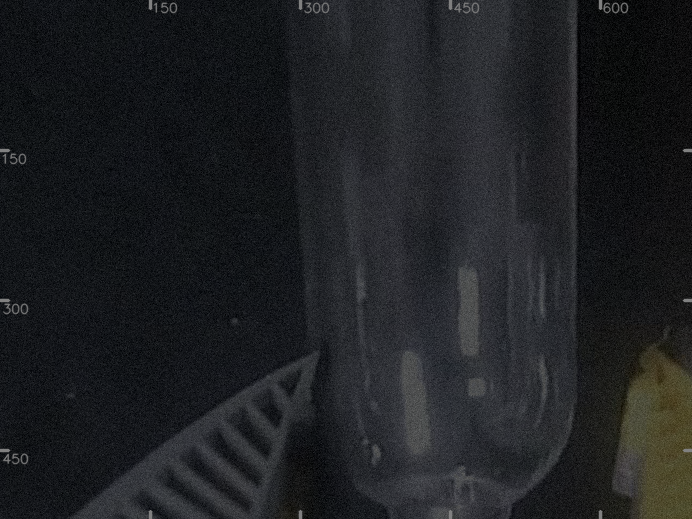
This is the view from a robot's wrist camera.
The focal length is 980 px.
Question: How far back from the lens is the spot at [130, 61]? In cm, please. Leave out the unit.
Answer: 17.5

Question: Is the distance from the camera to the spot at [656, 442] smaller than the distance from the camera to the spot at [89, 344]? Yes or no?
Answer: Yes.

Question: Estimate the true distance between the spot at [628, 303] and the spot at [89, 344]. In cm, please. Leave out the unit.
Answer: 9.9

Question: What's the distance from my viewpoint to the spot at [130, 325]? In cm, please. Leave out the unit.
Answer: 18.7

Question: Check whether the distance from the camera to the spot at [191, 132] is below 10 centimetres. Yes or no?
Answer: No.

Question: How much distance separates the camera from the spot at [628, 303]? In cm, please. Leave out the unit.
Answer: 17.0

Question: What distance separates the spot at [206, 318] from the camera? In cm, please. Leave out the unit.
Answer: 18.4

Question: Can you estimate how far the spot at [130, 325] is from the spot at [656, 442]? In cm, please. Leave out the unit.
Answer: 10.6

